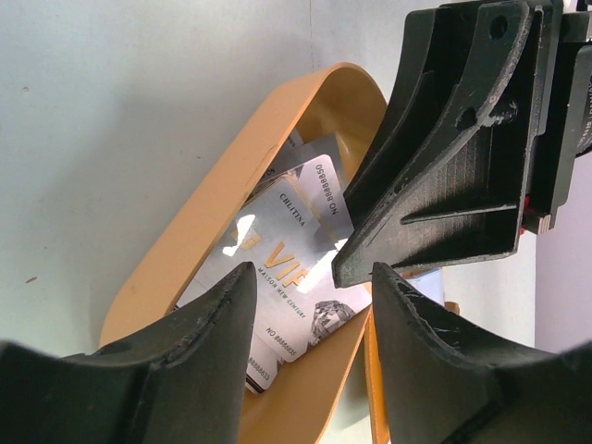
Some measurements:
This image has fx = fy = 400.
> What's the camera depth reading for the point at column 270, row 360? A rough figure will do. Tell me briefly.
Depth: 19cm.
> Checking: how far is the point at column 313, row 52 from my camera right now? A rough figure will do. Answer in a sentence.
That's 24cm.
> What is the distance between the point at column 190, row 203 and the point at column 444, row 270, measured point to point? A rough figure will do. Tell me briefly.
Approximately 30cm.
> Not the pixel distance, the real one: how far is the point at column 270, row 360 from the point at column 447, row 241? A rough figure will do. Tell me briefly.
10cm
